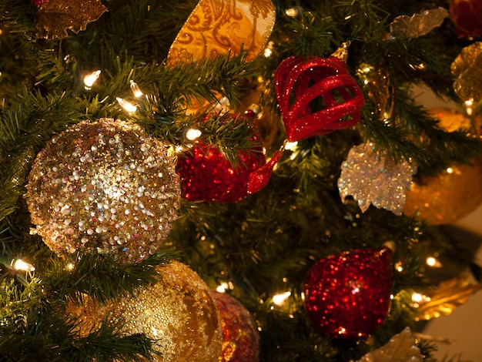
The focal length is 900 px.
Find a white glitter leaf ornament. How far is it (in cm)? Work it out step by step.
Pixel: (375, 179)
Opposite edges: (341, 165), (407, 190)
Size in pixels = √((407 − 341)² + (190 − 165)²) = 71 px
Actual size ≈ 6.0 cm
Distance from the camera = focal length × actual size / size in pixels = 900 × 6.0 / 71 = 76.1 cm
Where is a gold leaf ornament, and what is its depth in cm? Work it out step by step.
Pixel: (417, 23)
Opposite edges: (389, 31), (448, 14)
Size in pixels = √((448 − 389)² + (31 − 14)²) = 61 px
Actual size ≈ 4.9 cm
Distance from the camera = focal length × actual size / size in pixels = 900 × 4.9 / 61 = 72.3 cm
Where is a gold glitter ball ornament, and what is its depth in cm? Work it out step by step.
Pixel: (104, 191)
Opposite edges: (27, 186), (179, 196)
Size in pixels = √((179 − 27)² + (196 − 186)²) = 152 px
Actual size ≈ 10.0 cm
Distance from the camera = focal length × actual size / size in pixels = 900 × 10.0 / 152 = 59.2 cm
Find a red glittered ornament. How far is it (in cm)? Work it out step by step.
Pixel: (222, 173)
Opposite edges: (180, 176), (272, 169)
Size in pixels = √((272 − 180)² + (176 − 169)²) = 92 px
Actual size ≈ 7.1 cm
Distance from the camera = focal length × actual size / size in pixels = 900 × 7.1 / 92 = 69.5 cm
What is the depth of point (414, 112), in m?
0.804
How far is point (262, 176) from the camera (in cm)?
68.8
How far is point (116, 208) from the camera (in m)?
0.589
